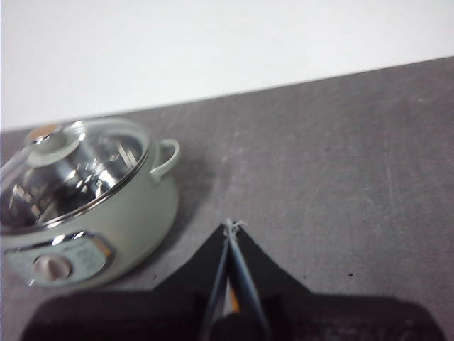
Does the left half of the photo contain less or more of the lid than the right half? More
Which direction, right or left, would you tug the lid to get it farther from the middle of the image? Left
